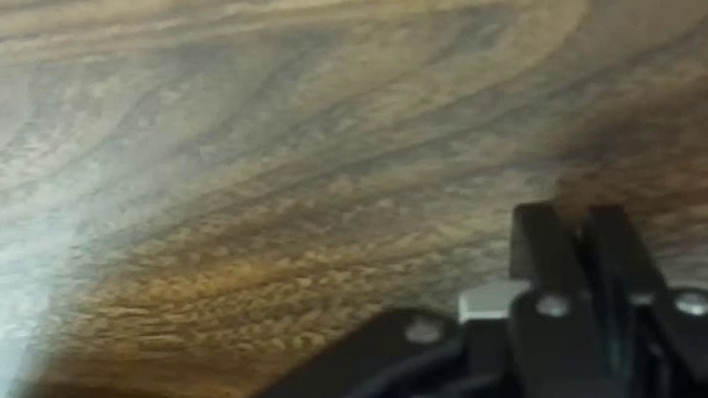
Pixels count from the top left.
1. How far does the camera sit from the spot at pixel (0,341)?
27.0 centimetres
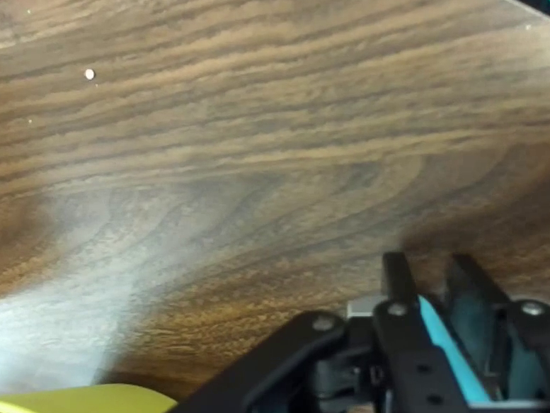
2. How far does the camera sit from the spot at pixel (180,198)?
22.2 centimetres
